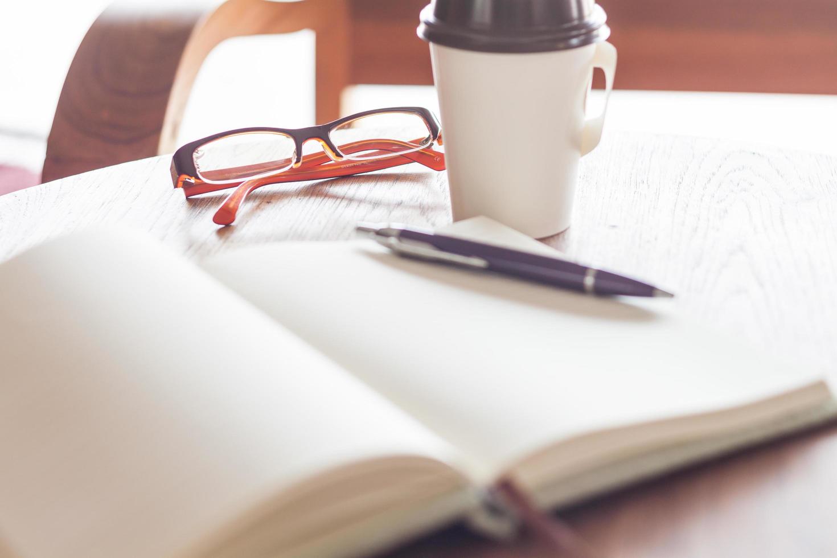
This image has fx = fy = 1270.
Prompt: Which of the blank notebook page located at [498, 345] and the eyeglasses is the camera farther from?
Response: The eyeglasses.

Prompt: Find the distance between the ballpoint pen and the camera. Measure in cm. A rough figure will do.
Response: About 48 cm.

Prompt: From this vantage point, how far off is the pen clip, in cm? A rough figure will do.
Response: About 49 cm.

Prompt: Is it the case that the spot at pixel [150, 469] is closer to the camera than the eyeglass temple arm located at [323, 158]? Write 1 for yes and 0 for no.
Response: 1

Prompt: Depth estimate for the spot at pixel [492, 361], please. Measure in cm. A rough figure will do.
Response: About 42 cm.

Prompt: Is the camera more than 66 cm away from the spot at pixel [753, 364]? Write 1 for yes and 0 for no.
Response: 0

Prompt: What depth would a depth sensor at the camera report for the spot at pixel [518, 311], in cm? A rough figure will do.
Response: About 46 cm.

